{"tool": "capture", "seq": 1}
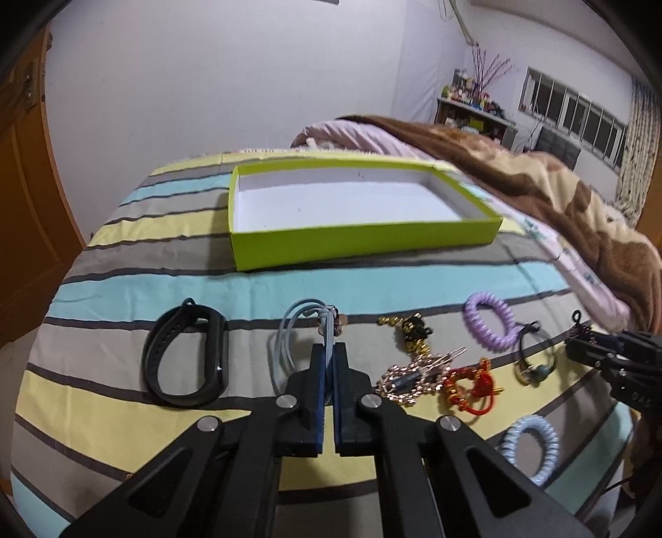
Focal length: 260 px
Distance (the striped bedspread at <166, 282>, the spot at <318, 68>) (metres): 1.49
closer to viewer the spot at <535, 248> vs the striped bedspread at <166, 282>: striped bedspread at <166, 282>
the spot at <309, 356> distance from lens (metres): 0.15
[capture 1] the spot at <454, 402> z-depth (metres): 0.12
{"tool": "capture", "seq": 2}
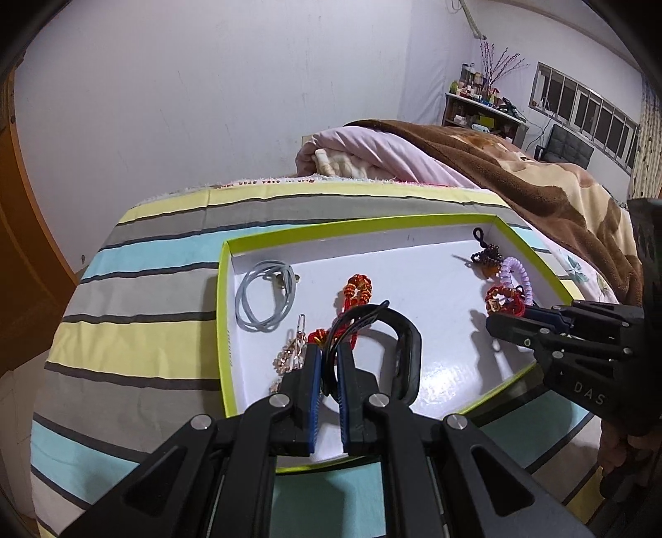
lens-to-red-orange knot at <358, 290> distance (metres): 0.17
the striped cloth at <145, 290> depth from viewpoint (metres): 0.18
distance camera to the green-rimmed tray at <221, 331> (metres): 0.12
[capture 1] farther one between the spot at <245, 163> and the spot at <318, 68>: spot at <318, 68>
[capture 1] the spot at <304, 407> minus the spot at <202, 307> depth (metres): -0.07
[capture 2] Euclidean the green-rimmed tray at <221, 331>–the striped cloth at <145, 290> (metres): 0.11
